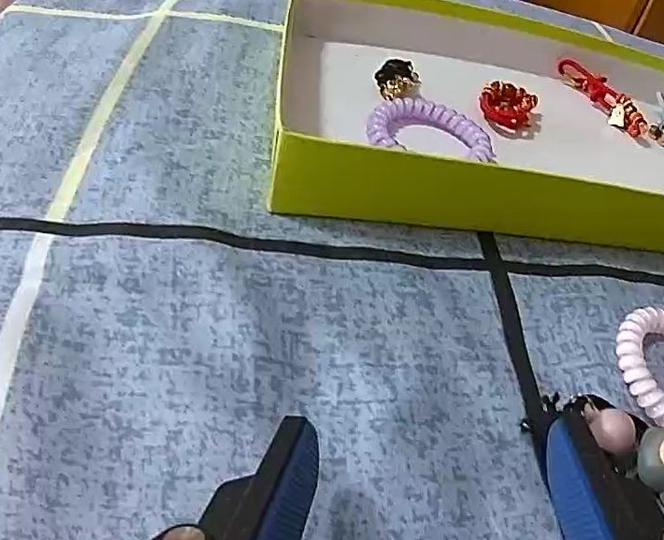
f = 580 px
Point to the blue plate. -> can't see any blue plate
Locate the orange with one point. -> not in this picture
Is a lime green tray visible? (Y/N) -> Y
